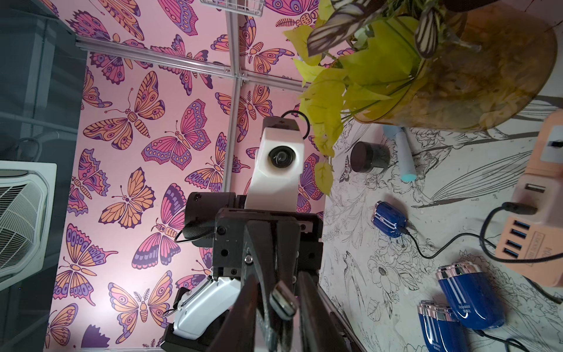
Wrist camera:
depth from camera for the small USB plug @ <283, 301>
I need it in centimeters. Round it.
10
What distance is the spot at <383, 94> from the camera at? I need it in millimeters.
227
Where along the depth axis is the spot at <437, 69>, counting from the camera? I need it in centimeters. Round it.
22
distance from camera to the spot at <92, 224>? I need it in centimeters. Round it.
73
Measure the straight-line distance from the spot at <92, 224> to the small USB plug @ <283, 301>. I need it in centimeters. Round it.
93
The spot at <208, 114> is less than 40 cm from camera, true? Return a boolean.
False
